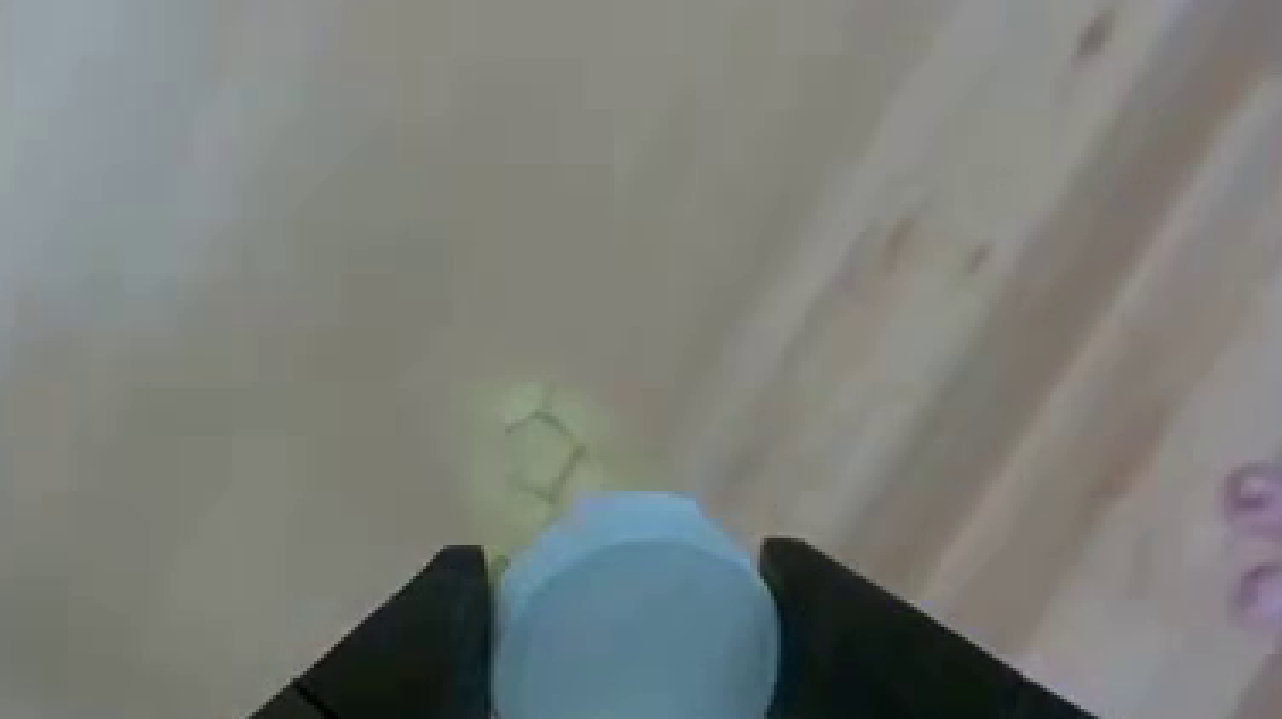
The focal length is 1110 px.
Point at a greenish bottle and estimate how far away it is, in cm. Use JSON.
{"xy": [632, 638], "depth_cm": 9.5}
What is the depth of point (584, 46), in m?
0.167
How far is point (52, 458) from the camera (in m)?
0.164
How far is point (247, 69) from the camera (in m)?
0.160
